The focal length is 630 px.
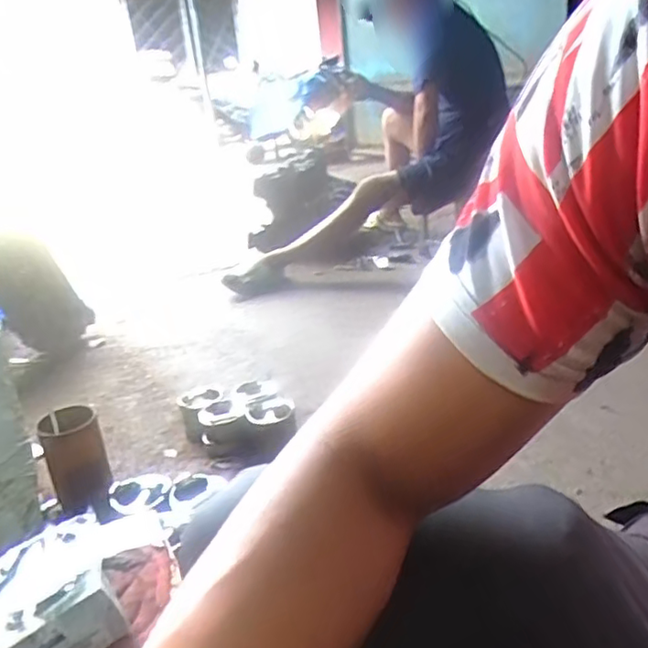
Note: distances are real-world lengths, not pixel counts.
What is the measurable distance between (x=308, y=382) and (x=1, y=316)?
86.8 centimetres

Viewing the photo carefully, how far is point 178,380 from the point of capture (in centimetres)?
156.5

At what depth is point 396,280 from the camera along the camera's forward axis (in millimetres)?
2023

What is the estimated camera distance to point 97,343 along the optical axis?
1.808 meters

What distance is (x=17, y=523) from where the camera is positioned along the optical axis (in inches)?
39.10

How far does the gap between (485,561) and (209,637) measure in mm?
195

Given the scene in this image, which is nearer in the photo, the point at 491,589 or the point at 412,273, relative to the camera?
the point at 491,589

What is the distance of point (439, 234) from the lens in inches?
90.72

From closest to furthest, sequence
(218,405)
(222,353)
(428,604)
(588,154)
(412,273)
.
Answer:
(588,154)
(428,604)
(218,405)
(222,353)
(412,273)

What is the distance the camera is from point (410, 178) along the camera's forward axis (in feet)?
6.199

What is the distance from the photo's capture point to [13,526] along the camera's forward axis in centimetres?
98.7

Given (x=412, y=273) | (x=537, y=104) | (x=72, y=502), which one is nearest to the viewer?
(x=537, y=104)

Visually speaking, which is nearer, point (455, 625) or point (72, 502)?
point (455, 625)

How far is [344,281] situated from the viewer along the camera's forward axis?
211.7 centimetres

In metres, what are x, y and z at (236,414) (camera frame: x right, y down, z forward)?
(-0.168, 0.174, 1.204)

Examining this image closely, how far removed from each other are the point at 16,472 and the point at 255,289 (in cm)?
117.2

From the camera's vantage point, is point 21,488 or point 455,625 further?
point 21,488

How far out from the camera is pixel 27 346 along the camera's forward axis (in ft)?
5.865

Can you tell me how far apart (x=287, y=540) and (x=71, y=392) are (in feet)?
4.636

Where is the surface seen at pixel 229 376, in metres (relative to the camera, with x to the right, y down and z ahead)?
(-0.234, 0.130, 1.546)

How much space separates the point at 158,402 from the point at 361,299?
0.733 metres

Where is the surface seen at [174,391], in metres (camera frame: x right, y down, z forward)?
(-0.363, 0.163, 1.517)

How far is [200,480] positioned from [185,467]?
7.21 inches
